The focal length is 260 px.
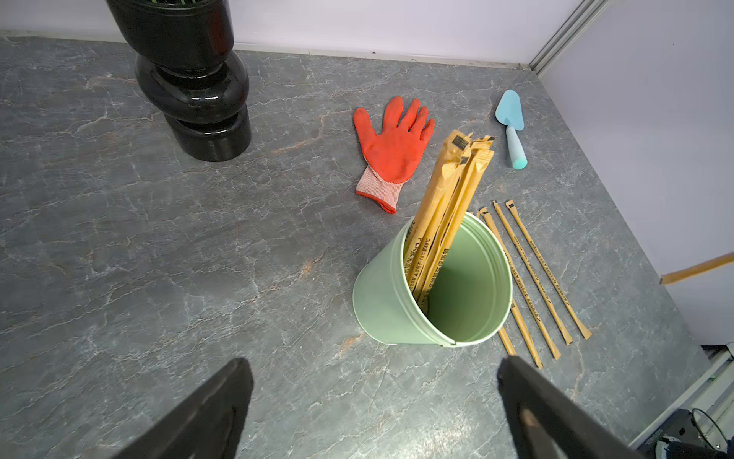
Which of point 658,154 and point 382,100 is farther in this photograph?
point 658,154

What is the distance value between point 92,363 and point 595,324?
666 millimetres

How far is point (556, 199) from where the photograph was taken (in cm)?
52.1

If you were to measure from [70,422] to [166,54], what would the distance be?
0.307m

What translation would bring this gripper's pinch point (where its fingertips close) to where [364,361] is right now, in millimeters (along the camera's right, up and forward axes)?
(-7, -100, 211)

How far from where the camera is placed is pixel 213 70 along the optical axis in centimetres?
25.3

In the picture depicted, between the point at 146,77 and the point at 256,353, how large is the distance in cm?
28.5

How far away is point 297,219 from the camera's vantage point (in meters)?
0.346

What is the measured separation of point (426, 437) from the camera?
29.6 centimetres

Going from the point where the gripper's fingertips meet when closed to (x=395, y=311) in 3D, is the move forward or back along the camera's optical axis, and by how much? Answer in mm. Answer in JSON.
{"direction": "forward", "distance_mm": 115}

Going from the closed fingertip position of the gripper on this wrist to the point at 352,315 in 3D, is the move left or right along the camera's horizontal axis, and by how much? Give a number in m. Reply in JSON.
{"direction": "left", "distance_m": 0.022}

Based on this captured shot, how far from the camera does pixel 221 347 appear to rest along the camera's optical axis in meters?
0.271

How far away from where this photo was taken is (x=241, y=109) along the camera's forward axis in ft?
1.035

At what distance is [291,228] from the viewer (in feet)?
1.114

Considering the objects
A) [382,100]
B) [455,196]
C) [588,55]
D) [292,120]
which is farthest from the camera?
[588,55]

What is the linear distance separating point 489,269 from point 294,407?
236 mm

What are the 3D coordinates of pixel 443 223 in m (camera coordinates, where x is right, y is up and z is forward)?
(0.056, 0.002, 0.198)

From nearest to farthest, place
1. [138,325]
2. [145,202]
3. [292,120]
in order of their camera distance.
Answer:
[138,325], [145,202], [292,120]

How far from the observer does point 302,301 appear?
311mm

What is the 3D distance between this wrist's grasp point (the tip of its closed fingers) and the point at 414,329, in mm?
109

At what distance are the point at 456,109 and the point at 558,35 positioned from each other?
395 mm

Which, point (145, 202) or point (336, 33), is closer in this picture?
point (145, 202)

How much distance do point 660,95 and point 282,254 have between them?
2.512 feet

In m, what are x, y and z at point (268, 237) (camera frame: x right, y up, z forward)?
(-0.129, -0.013, 0.327)

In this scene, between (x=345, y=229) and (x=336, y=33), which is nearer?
(x=345, y=229)

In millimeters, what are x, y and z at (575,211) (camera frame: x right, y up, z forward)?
(420, 27, 526)

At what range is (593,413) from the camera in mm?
370
